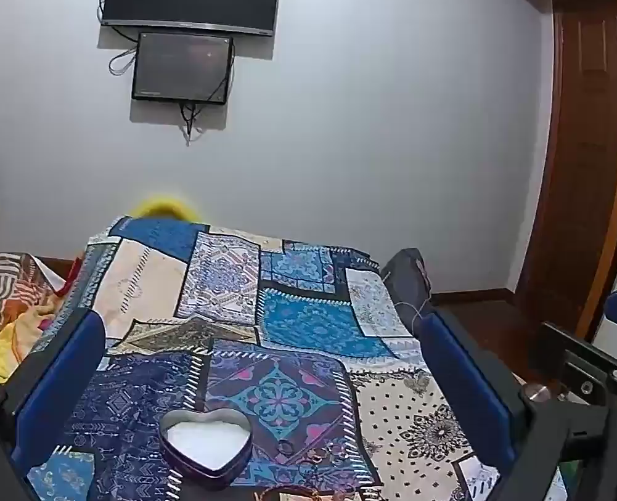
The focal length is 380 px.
camera to the surface at (354, 466) distance pls
Around 0.387m
Checking: how far is the surface at (231, 190) from my camera right now?
Around 1.612m
camera to the surface at (484, 197) distance pls
Around 1.994m
